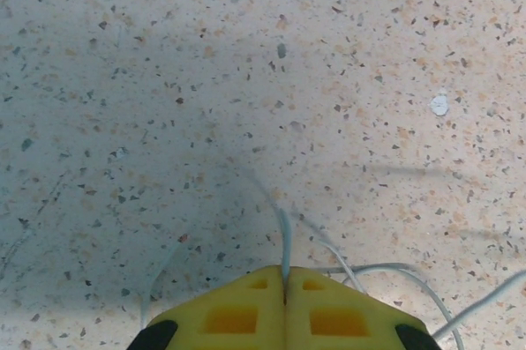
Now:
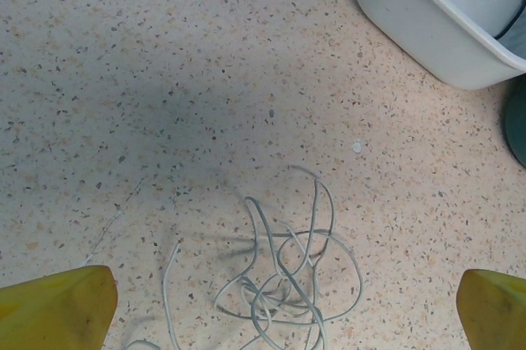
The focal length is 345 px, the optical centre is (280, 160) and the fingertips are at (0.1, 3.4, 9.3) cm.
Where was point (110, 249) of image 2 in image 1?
[17, 291]
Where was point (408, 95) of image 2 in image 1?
out of view
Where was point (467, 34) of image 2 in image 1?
out of view
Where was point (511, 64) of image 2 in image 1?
out of view
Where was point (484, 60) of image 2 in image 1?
out of view
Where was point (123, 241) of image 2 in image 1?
[37, 278]
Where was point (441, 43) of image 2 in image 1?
out of view
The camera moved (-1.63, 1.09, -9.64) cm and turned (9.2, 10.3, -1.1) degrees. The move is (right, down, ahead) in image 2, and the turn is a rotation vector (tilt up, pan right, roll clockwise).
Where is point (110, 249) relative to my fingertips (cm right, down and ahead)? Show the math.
In image 1: (17, 291)
Lens distortion: small
With the camera's turn undone = (17, 291) rotated by (-9.2, -10.3, 1.1) degrees = (-134, 385)
Disparity in x = -134 - 110 = -244 px
Pixels from centre = -134 - 280 = -414 px
Depth = (focal length * move right - pixels from centre * move ahead) / disparity = (345 * (-1.63) - (-414) * (-9.64)) / (-244) = (-562.35 - 3990.96) / (-244) = -4553.31 / (-244) = 18.7 cm
Right of the camera = (x - centre x) * depth / focal length = (110 - 280) * 18.7 / 345 = -9.2 cm
Down from the camera = (y - centre y) * depth / focal length = (249 - 160) * 18.7 / 345 = 4.8 cm
Offset = (right, down, depth) - fingertips = (-9.2, 4.8, 18.7) - (0.1, 3.4, 9.3) = (-9.3, 1.4, 9.4) cm
Would the fingertips close on that exact spot? no
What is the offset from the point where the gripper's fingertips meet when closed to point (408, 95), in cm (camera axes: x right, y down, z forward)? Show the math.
In image 1: out of view, so can't triangulate
Depth by eye ≈ 25.8 cm
Right of the camera = (x - centre x) * depth / focal length = (408 - 280) * 25.8 / 345 = 9.6 cm
Down from the camera = (y - centre y) * depth / focal length = (95 - 160) * 25.8 / 345 = -4.9 cm
Offset = (right, down, depth) - fingertips = (9.6, -4.9, 25.8) - (0.1, 3.4, 9.3) = (9.5, -8.3, 16.5) cm
Would the fingertips close on that exact spot? no
